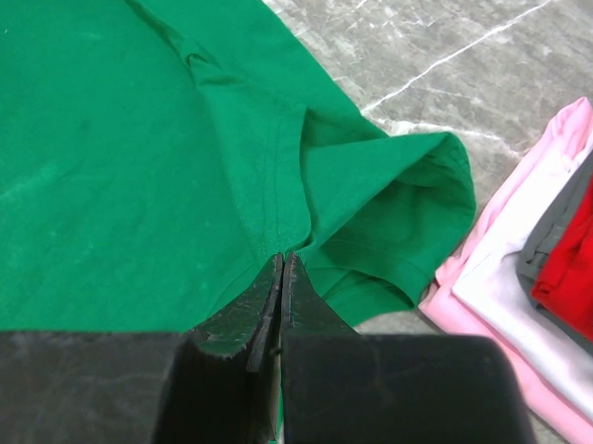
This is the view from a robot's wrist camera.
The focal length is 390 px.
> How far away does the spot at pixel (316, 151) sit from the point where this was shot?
Estimated at 272 mm.
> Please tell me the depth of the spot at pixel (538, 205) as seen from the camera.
The depth is 270 mm.
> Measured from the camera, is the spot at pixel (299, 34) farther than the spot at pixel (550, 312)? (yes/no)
Yes
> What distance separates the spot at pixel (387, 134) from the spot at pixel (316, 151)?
Looks like 56 mm.
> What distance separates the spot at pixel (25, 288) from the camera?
Approximately 261 mm.
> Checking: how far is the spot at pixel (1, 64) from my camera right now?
I'd estimate 273 mm.
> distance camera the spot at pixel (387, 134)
Approximately 285 mm.
